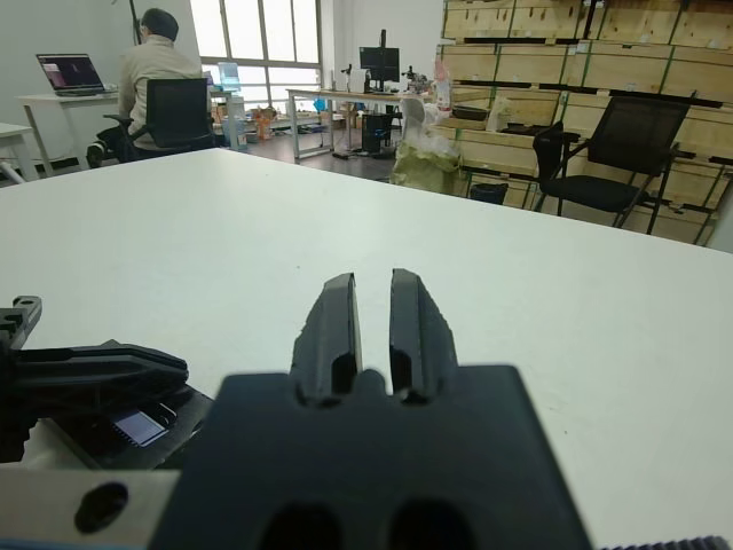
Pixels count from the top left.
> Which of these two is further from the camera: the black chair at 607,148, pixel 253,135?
pixel 253,135
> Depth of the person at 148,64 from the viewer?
5.9 ft
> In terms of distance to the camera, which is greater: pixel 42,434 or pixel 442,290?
pixel 442,290
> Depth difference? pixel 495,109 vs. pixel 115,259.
7.2 ft
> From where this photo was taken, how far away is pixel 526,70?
8.0 ft
